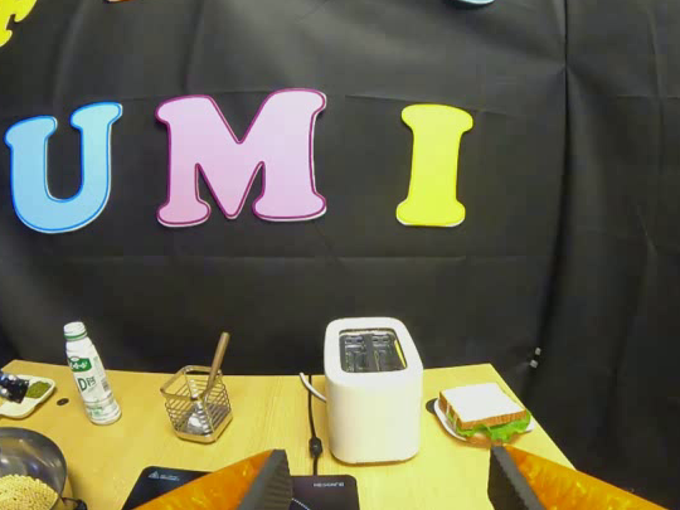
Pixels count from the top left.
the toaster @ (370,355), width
12.2 cm

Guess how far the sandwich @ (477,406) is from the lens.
59.5 cm

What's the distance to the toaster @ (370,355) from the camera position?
58.9 cm

